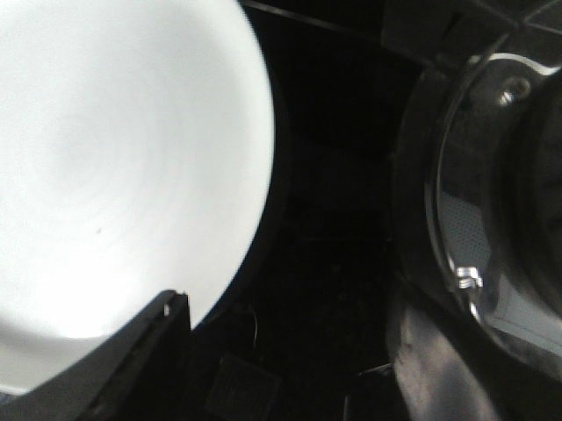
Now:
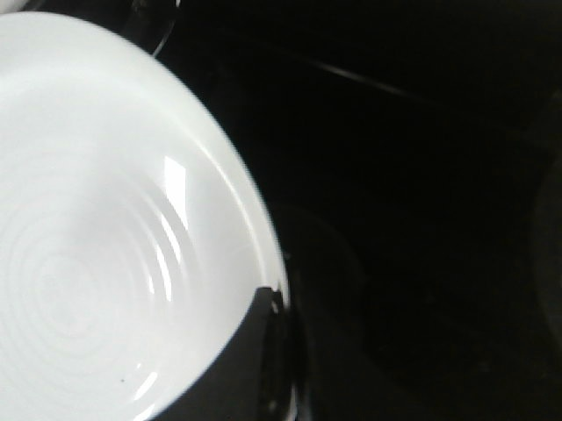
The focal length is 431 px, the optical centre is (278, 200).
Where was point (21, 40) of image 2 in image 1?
out of view
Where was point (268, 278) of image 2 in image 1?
moved
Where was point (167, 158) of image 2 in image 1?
out of view
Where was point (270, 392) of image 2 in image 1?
on the gripper
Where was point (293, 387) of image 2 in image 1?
on the gripper
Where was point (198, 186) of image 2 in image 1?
out of view
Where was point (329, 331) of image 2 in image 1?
on the gripper
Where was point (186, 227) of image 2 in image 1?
out of view
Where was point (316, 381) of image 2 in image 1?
on the gripper
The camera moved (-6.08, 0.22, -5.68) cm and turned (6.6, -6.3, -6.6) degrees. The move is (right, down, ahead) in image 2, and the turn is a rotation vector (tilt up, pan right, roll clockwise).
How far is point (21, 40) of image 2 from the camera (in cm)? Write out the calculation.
Same point in image 1: out of view, so can't triangulate
Estimated depth ≈ 12.6 cm
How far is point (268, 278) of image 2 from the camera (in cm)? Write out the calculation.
Same point in image 1: it moved, so can't triangulate
Estimated depth ≈ 12.0 cm
